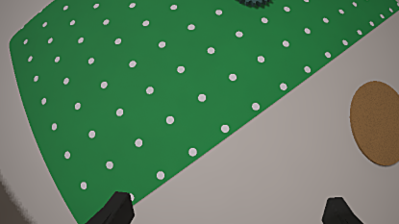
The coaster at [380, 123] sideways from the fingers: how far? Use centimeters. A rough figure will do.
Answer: right: 16 cm
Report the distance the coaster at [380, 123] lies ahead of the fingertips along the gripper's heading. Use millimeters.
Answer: 125 mm
